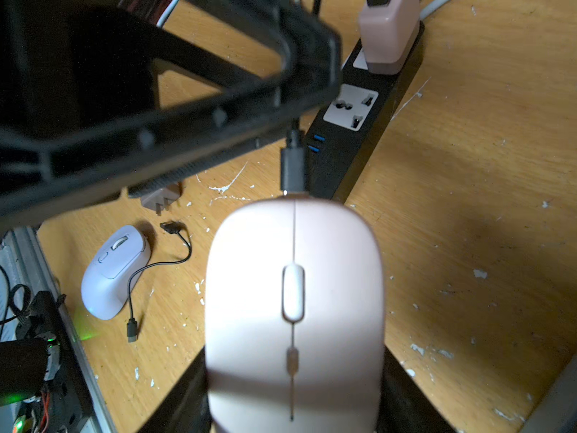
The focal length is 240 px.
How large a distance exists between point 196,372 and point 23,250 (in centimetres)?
56.1

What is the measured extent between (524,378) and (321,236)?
166 millimetres

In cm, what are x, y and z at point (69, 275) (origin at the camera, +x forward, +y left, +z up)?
(35.3, 32.5, -8.2)

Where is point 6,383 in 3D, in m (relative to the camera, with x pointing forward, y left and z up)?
(0.258, 0.305, -0.168)

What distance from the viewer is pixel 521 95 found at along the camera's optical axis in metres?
0.176

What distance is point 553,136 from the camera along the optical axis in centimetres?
16.3

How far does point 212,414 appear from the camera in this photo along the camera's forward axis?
0.233 ft

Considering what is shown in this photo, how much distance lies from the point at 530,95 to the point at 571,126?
0.104 ft

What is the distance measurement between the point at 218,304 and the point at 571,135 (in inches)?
9.21

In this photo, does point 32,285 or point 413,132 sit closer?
point 413,132

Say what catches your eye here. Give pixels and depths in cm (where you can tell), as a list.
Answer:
- black plug [293,169]
- pink wireless mouse [294,310]: 6.8 cm
- loose short black cable [159,262]
- loose adapter [161,196]

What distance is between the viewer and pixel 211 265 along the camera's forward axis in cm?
7.2

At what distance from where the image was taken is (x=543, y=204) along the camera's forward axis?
15.7 cm

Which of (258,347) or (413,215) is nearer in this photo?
(258,347)

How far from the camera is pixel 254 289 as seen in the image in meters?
0.069

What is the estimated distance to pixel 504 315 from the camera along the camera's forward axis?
0.151 meters

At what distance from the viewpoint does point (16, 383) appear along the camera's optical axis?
0.867ft

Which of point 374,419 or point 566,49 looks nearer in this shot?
point 374,419
